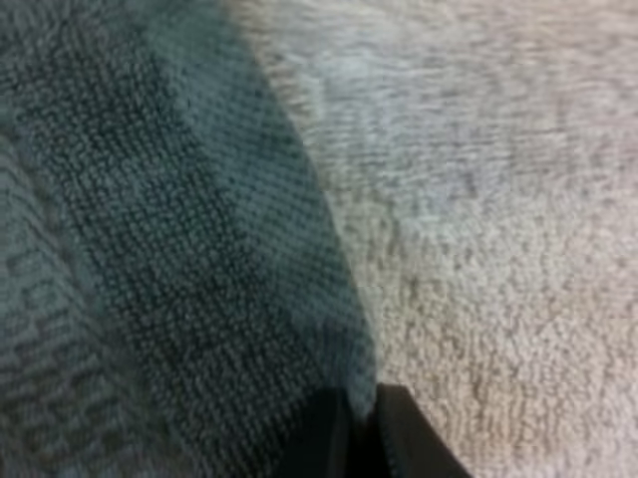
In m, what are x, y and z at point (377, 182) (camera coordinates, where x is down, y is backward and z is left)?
(-0.014, -0.126, -0.011)

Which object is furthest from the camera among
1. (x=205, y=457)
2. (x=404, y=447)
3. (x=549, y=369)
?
(x=549, y=369)

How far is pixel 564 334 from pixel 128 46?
108mm

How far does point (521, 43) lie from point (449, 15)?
16mm

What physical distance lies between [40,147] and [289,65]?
0.049m

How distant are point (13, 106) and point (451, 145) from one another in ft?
0.278

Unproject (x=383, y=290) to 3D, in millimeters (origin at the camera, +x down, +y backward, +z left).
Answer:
(9, -123, -12)

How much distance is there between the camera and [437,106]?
12.4 centimetres

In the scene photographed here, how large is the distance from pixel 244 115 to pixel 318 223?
0.026 m

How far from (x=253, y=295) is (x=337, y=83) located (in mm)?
46

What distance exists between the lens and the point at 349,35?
0.395 ft

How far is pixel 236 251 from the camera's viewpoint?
0.113 meters

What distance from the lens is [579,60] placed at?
0.125 m

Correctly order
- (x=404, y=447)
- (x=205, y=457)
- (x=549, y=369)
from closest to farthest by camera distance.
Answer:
(x=404, y=447) → (x=205, y=457) → (x=549, y=369)

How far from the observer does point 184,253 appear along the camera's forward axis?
11.3 centimetres

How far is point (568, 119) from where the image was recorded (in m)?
0.127

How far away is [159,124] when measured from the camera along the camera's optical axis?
11.6 cm

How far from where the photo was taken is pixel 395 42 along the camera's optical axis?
121mm

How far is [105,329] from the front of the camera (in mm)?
110

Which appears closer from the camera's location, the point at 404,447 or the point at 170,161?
the point at 404,447

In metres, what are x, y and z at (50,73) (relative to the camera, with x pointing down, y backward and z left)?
(-0.033, -0.115, 0.052)

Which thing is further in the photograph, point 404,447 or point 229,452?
point 229,452
